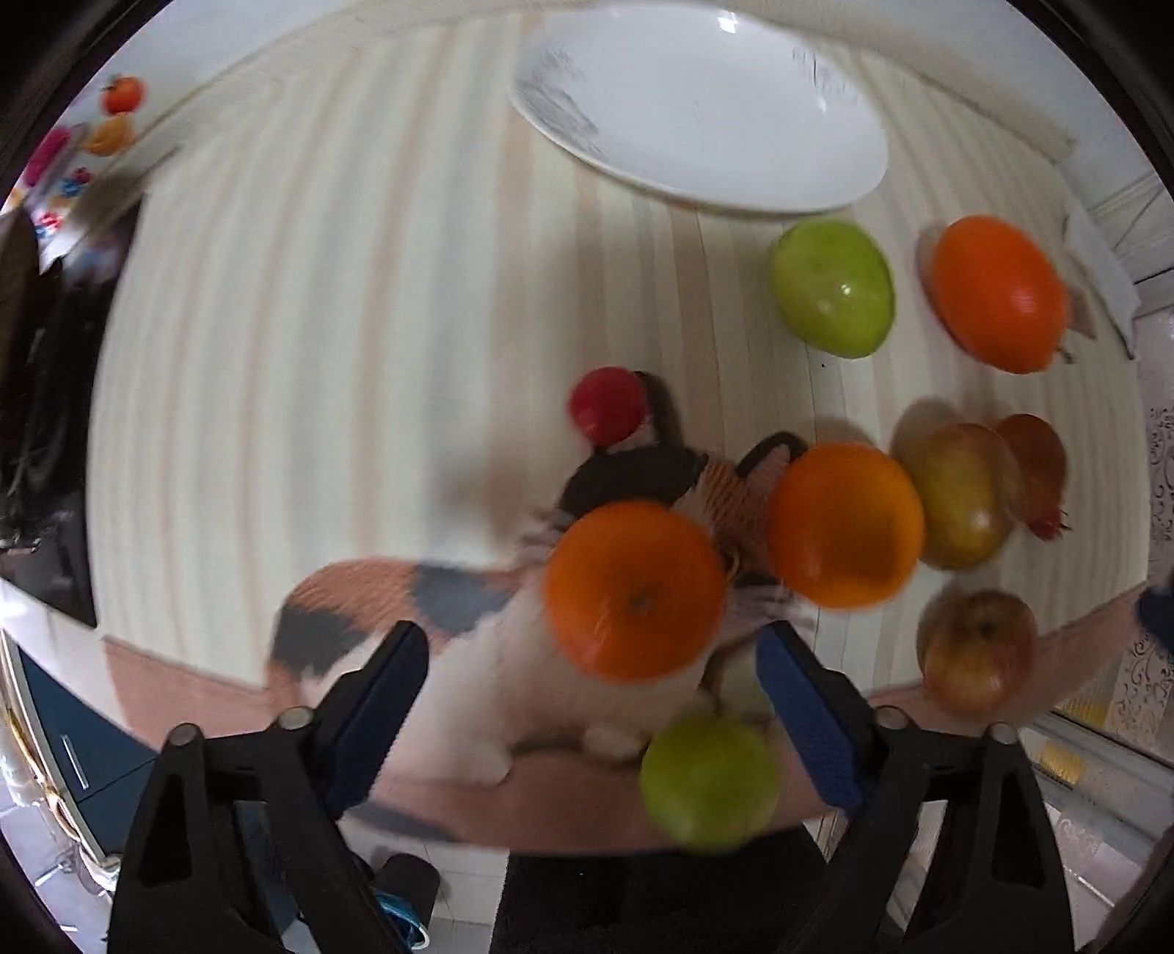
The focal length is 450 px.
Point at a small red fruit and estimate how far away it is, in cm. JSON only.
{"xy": [609, 402], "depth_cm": 13.2}
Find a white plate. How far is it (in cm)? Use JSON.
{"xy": [719, 124], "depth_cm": 13.4}
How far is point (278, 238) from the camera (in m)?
0.140
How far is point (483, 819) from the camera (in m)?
0.136
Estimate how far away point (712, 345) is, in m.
0.138
